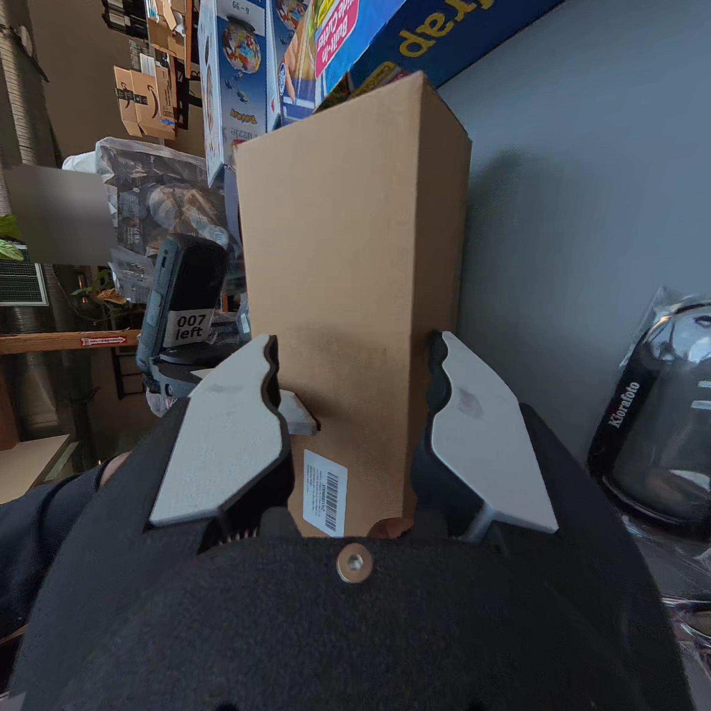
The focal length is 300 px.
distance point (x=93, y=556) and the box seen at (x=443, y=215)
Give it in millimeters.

It's about 146 mm.

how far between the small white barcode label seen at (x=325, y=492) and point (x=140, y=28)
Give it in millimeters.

I get 7584 mm.

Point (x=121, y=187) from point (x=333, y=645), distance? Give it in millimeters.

620 mm or so.

